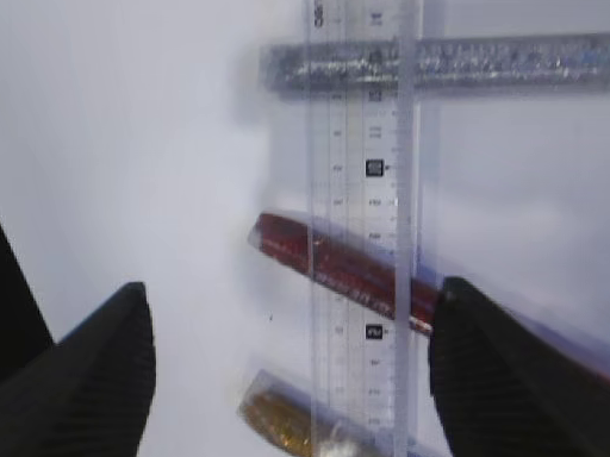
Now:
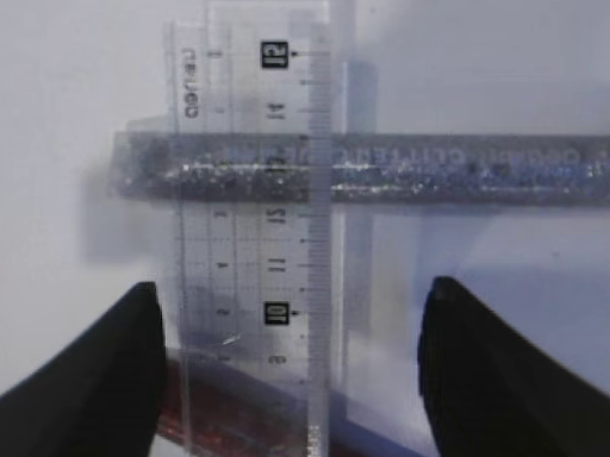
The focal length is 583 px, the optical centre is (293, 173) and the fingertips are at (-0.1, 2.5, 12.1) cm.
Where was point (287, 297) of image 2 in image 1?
[382, 155]
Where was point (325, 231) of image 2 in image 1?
[409, 107]
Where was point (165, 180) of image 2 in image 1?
[298, 74]
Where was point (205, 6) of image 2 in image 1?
out of view
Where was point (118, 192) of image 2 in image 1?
[265, 87]
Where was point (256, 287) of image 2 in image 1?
[361, 148]
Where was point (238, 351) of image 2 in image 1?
[347, 196]
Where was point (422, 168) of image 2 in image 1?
[478, 59]
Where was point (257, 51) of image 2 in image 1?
out of view
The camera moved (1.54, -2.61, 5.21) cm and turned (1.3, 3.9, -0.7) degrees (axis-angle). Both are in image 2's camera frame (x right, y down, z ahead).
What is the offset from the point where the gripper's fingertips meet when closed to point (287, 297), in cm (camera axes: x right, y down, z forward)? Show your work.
In image 1: (382, 155)
Lens distortion: small
With the camera's turn undone = (382, 155) rotated by (-1.3, -3.9, 0.7) degrees = (342, 169)
Shift in y = 169 - 297 = -128 px
Pixels from centre = 169 - 173 = -4 px
Depth = (focal length · move down - pixels from centre · move ahead) / shift = (583 · (-2.61) - (-4) · 5.21) / (-128) = (-1521.63 - (-20.84)) / (-128) = -1500.79 / (-128) = 11.7 cm
Right of the camera = (x - centre x) · depth / focal length = (287 - 293) · 11.7 / 583 = -0.1 cm
Down from the camera = (y - centre y) · depth / focal length = (297 - 173) · 11.7 / 583 = 2.5 cm
Offset = (right, down, depth) - fingertips = (-0.1, 2.5, 11.7) - (-0.1, 2.5, 12.1) = (0.0, 0.0, -0.4) cm
Would closing now pinch that exact spot? yes
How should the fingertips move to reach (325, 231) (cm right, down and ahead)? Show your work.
In image 1: (409, 107)
Lens distortion: small
With the camera's turn undone = (409, 107) rotated by (-1.3, -3.9, 0.7) degrees = (369, 122)
Shift in y = 122 - 231 = -109 px
Pixels from centre = 122 - 173 = -51 px
Depth = (focal length · move down - pixels from centre · move ahead) / shift = (583 · (-2.61) - (-51) · 5.21) / (-109) = (-1521.63 - (-265.71)) / (-109) = -1255.92 / (-109) = 11.5 cm
Right of the camera = (x - centre x) · depth / focal length = (325 - 293) · 11.5 / 583 = 0.6 cm
Down from the camera = (y - centre y) · depth / focal length = (231 - 173) · 11.5 / 583 = 1.1 cm
Offset = (right, down, depth) - fingertips = (0.6, 1.1, 11.5) - (-0.1, 2.5, 12.1) = (0.7, -1.4, -0.6) cm
Would closing now pinch that exact spot? maybe
